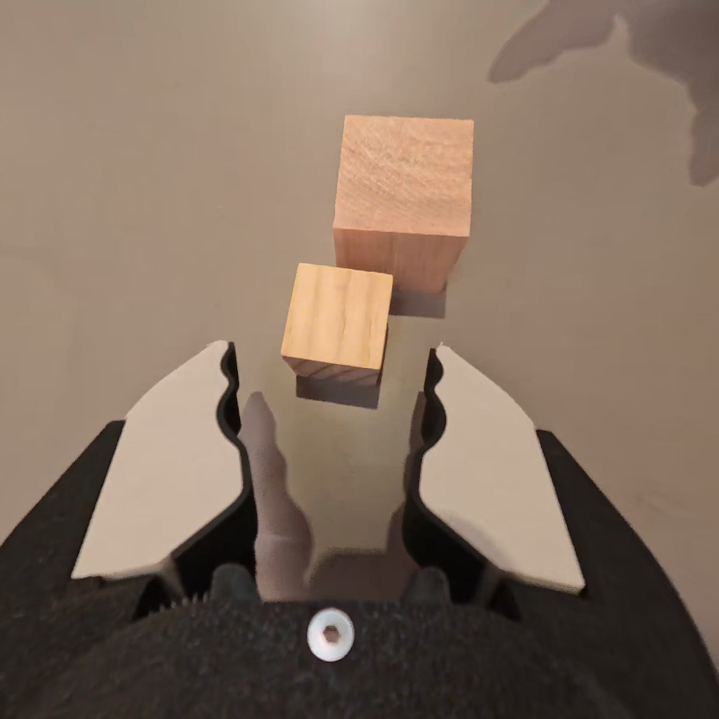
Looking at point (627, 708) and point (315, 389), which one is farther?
point (315, 389)

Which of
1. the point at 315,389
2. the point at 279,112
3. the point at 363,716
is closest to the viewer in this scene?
the point at 363,716

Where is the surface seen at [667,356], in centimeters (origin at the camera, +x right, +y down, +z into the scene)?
(14.1, -0.1, 18.5)

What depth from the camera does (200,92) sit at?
21.9cm

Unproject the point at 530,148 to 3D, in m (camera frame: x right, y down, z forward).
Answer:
(0.089, -0.111, 0.212)

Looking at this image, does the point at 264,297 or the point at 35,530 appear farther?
the point at 264,297

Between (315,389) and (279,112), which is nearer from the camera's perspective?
(315,389)

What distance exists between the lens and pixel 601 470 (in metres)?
0.172

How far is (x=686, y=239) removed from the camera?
0.655 feet

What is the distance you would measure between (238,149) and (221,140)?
0.011 meters

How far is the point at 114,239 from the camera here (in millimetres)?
196

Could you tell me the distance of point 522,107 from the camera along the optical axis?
0.218 metres

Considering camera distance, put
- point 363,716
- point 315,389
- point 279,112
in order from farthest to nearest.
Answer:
point 279,112
point 315,389
point 363,716

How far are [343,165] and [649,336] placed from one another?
160 mm

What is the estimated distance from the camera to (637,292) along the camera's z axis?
0.192 m

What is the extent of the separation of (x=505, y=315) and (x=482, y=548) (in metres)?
0.144

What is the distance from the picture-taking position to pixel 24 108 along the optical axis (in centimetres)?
21.5

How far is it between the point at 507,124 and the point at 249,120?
141mm

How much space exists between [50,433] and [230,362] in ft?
0.418

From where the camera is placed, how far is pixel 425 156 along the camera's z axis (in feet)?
0.493

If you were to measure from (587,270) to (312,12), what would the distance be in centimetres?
21.8

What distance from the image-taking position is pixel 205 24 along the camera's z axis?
0.231 metres

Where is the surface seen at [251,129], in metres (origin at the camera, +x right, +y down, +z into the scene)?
(-0.061, -0.128, 0.213)
